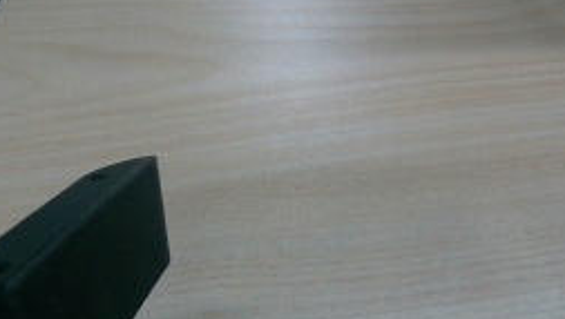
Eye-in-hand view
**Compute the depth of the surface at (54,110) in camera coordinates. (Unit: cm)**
15.4cm

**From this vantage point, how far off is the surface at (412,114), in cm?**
14.6cm

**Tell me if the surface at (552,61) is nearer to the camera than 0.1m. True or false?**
False

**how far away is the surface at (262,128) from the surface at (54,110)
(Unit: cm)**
6.2cm

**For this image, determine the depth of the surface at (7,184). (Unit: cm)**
13.7cm

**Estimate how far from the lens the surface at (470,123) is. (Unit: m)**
0.142m

